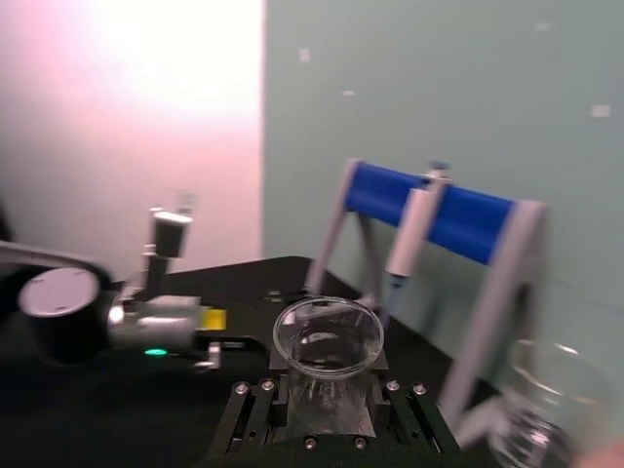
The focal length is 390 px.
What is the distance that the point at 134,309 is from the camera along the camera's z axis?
34.9cm

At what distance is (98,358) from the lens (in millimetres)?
515

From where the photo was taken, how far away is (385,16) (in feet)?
1.999

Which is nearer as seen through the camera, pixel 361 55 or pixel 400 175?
pixel 400 175

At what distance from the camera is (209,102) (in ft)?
3.140

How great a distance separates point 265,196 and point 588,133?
0.808m

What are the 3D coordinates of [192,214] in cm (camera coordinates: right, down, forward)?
(-31.6, -5.2, 103.7)

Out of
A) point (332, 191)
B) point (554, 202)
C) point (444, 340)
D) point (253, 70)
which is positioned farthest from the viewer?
point (253, 70)

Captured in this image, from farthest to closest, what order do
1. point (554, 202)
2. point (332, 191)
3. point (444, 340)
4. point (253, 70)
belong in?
point (253, 70) > point (332, 191) > point (444, 340) > point (554, 202)

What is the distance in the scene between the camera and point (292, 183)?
93.7cm

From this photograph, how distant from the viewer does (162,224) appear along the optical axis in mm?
277

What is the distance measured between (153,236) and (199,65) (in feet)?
2.520

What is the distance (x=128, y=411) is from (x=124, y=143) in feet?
2.201

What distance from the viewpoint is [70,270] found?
1.175 ft

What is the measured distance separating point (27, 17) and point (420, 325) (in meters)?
0.945

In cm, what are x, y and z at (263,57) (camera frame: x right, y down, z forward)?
(-11.8, -45.5, 98.0)

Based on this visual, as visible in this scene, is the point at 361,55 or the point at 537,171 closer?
the point at 537,171

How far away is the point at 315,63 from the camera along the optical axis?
792 millimetres

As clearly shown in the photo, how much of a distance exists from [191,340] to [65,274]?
13.1 cm

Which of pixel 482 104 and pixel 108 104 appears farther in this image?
pixel 108 104

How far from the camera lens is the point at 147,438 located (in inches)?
15.75

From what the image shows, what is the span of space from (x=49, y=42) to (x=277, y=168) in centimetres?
54.8

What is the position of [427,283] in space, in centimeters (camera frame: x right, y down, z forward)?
(18.5, 7.7, 60.2)
